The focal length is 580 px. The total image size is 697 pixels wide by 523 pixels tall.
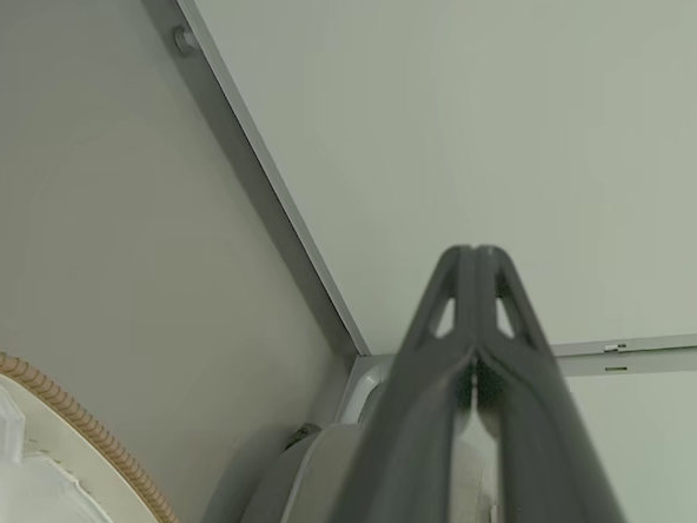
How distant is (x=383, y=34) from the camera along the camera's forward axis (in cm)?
63.4

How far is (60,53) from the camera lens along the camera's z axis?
613mm

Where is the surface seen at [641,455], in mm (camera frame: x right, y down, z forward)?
(512, 344, 946)

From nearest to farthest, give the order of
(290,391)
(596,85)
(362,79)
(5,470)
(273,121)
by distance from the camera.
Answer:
(5,470)
(596,85)
(362,79)
(273,121)
(290,391)

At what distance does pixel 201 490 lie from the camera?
71.4cm

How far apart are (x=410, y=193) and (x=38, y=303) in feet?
1.381

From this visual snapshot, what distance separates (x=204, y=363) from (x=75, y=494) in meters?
0.286

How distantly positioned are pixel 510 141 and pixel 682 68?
20.7 centimetres

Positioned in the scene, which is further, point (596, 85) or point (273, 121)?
point (273, 121)

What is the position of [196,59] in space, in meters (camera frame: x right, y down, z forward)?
(-0.197, -0.268, 0.788)

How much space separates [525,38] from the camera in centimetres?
58.7

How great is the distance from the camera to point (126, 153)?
0.674m

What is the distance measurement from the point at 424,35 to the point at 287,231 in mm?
415

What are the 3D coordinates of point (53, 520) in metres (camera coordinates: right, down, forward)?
(-0.217, 0.193, 0.475)

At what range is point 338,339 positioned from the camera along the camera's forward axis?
40.99 inches

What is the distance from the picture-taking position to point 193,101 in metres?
0.781

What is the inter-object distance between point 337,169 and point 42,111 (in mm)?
324

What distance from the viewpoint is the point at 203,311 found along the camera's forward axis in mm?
754

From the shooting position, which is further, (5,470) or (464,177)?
(464,177)

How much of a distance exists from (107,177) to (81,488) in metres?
0.321

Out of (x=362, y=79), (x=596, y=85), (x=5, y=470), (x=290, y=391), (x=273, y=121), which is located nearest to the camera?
(x=5, y=470)

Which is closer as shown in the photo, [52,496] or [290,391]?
[52,496]

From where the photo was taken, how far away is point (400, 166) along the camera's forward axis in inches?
28.82
